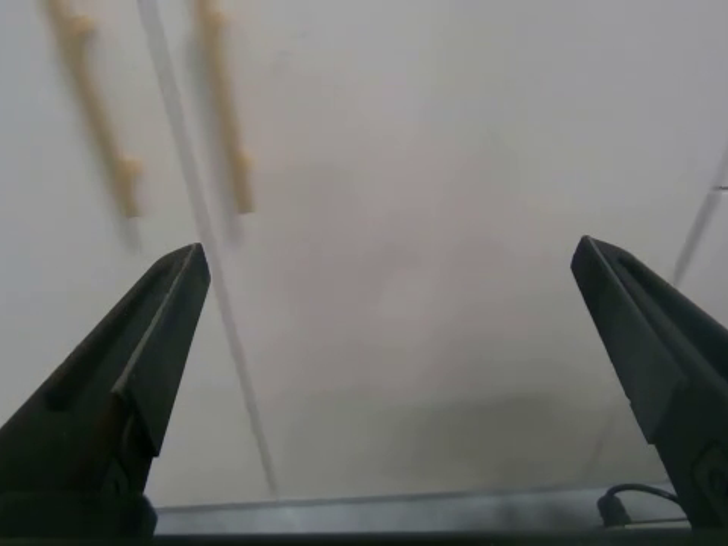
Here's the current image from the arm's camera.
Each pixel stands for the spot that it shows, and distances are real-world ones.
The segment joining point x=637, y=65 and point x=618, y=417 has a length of 17 inches.
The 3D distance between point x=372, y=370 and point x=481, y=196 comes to 9 inches.
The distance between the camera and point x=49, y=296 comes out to 16 inches.
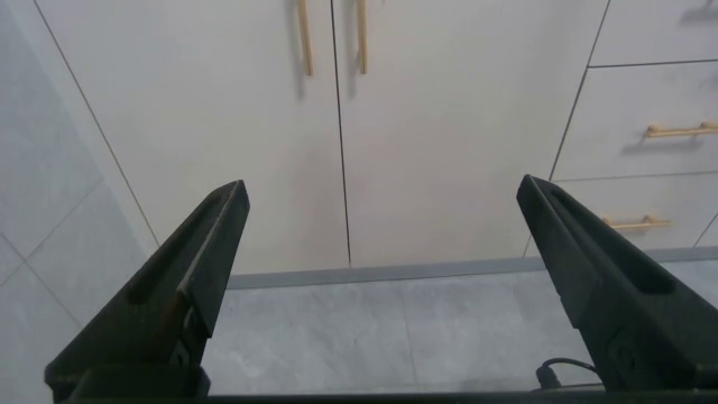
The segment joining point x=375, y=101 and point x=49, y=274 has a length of 22 inches.
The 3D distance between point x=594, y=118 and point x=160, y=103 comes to 30 inches.
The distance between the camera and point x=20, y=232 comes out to 19 inches.
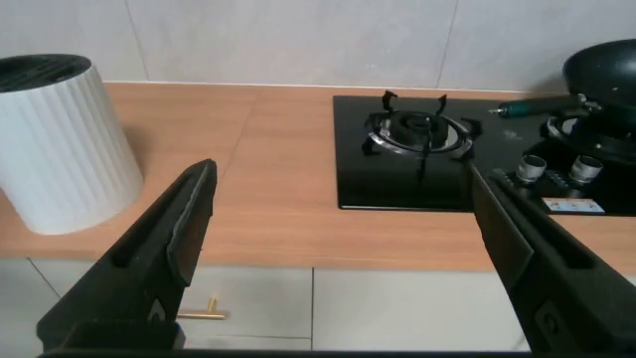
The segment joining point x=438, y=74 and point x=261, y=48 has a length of 19 inches.
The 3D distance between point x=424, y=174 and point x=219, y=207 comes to 13 inches.
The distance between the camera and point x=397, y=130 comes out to 25 inches.
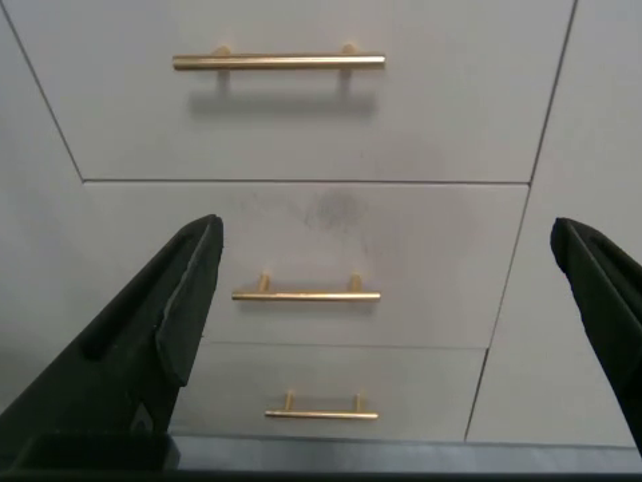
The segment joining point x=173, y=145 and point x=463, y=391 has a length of 20 inches.
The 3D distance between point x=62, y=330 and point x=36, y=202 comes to 8 inches.
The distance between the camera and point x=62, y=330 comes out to 23 inches.
